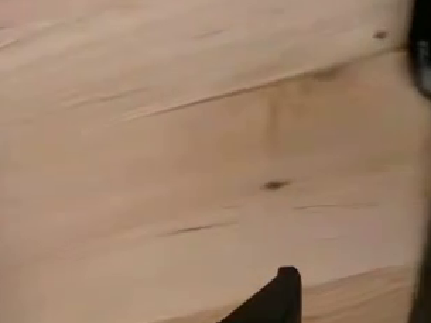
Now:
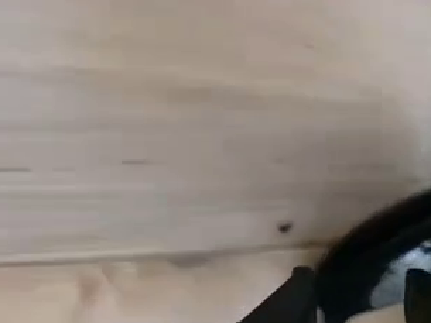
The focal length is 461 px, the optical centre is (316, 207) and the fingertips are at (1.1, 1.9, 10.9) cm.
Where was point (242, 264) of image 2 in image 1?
[359, 73]
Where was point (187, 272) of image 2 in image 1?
[327, 85]
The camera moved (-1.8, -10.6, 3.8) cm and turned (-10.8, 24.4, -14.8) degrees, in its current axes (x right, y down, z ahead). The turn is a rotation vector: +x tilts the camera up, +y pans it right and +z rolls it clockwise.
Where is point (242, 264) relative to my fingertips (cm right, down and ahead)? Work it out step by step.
In image 1: (359, 73)
Lens distortion: small
Corrected for the turn = (359, 73) rotated by (10.8, -24.4, 14.8) degrees = (204, -45)
Disparity in y = -45 - 264 = -309 px
Pixels from centre = -45 - 207 = -252 px
Depth = (focal length · move down - pixels from centre · move ahead) / disparity = (461 · (-10.6) - (-252) · 3.8) / (-309) = (-4886.6 - (-957.6)) / (-309) = -3929 / (-309) = 12.7 cm
Right of the camera = (x - centre x) · depth / focal length = (242 - 316) · 12.7 / 461 = -2.0 cm
Down from the camera = (y - centre y) · depth / focal length = (264 - 207) · 12.7 / 461 = 1.6 cm
From the fingertips = (right, down, depth) - fingertips = (-2.0, 1.6, 12.7) - (1.1, 1.9, 10.9) = (-3.1, -0.3, 1.8) cm
Would the fingertips close on that exact spot? no
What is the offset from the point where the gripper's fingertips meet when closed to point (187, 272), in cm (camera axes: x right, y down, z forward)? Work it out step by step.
In image 1: (327, 85)
Lens distortion: small
Corrected for the turn = (327, 85) rotated by (10.8, -24.4, 14.8) degrees = (165, -47)
Disparity in y = -47 - 272 = -319 px
Pixels from centre = -47 - 207 = -254 px
Depth = (focal length · move down - pixels from centre · move ahead) / disparity = (461 · (-10.6) - (-254) · 3.8) / (-319) = (-4886.6 - (-965.2)) / (-319) = -3921.4 / (-319) = 12.3 cm
Right of the camera = (x - centre x) · depth / focal length = (187 - 316) · 12.3 / 461 = -3.4 cm
Down from the camera = (y - centre y) · depth / focal length = (272 - 207) · 12.3 / 461 = 1.7 cm
From the fingertips = (right, down, depth) - fingertips = (-3.4, 1.7, 12.3) - (1.1, 1.9, 10.9) = (-4.5, -0.2, 1.4) cm
Would the fingertips close on that exact spot? maybe
